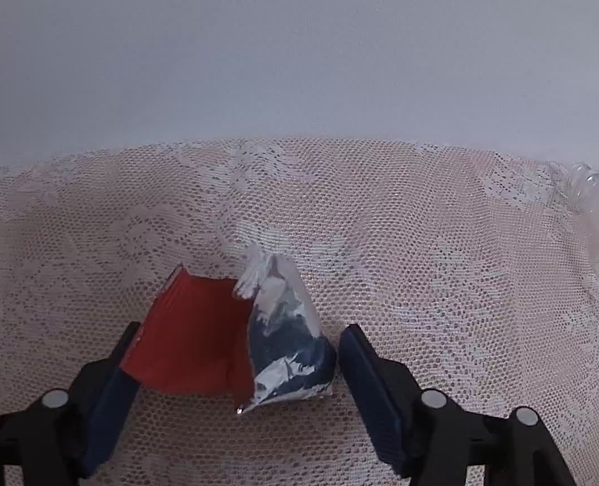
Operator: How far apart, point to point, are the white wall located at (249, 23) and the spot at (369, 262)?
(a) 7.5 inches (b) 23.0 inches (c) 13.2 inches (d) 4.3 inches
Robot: (d)
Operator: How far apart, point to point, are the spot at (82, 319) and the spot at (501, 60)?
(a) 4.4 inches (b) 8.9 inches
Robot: (b)
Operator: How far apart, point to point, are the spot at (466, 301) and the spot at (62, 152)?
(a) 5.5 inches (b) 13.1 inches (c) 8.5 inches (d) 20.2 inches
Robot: (c)
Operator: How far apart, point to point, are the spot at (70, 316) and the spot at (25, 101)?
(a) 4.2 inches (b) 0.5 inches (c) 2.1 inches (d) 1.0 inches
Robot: (a)
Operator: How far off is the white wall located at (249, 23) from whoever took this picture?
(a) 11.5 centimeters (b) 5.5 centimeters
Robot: (a)
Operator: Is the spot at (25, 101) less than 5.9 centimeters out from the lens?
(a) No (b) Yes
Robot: (a)
